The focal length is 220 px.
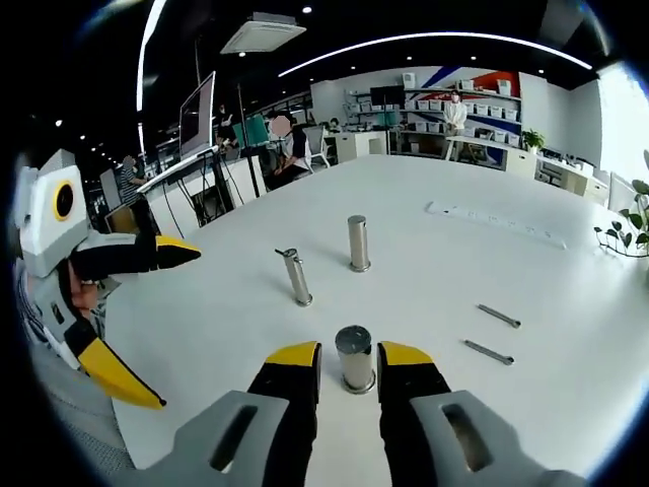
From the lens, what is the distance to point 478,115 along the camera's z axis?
3313 millimetres

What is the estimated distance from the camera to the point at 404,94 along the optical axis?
9.833ft

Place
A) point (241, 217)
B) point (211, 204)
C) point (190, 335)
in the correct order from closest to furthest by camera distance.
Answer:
point (190, 335), point (241, 217), point (211, 204)

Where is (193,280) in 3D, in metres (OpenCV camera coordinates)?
(-0.221, 0.049, 0.273)

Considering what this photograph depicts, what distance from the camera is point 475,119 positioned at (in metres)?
3.422

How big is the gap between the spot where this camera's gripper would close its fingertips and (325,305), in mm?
90

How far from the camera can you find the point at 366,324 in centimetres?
18.8

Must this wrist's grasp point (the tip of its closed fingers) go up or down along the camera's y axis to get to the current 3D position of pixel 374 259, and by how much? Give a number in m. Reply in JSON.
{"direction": "up", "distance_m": 0.048}

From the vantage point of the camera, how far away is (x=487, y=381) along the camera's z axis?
11.4 cm

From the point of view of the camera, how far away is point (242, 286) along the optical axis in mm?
252

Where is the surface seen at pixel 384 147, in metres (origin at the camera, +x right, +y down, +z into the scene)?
(0.884, -1.891, 3.641)

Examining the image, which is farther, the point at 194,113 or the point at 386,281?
the point at 194,113

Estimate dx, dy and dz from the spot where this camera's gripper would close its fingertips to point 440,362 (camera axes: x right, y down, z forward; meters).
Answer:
(0.079, 0.030, 0.016)

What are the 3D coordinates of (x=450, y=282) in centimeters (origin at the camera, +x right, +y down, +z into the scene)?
(12.7, 3.8, 21.6)

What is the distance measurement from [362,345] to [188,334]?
206mm

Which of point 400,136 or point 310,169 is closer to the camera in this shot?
point 310,169

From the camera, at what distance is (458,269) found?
23.2 centimetres

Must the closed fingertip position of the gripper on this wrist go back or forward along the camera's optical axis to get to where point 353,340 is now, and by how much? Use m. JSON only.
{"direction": "back", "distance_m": 0.020}

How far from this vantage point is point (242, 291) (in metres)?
0.243

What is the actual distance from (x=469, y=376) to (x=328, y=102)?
673.3cm

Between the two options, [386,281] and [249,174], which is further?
[249,174]

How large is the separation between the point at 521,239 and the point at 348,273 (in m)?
0.298

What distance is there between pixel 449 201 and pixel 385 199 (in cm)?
14.2

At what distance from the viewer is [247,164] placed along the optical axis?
1815mm

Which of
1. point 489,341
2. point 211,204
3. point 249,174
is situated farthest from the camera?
point 211,204

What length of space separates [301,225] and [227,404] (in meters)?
0.343

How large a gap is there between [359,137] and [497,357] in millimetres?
3614
